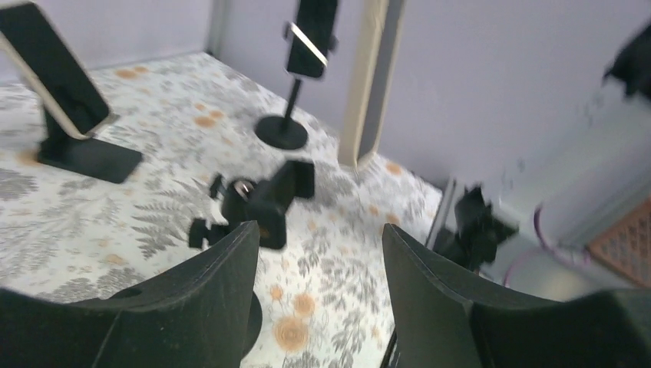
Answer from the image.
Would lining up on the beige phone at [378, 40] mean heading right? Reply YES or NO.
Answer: YES
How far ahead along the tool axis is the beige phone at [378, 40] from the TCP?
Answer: 89 mm
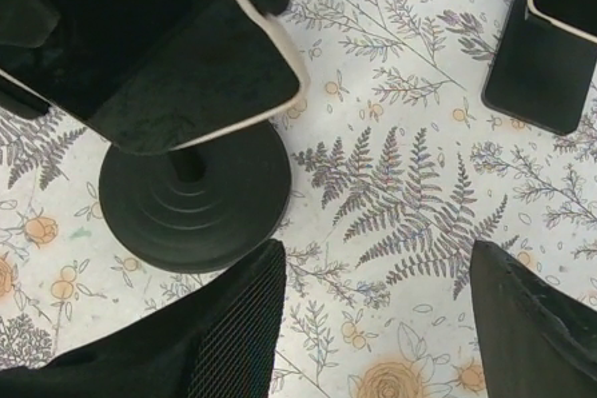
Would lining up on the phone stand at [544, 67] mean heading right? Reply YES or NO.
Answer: YES
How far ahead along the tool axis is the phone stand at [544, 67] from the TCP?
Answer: 237 mm
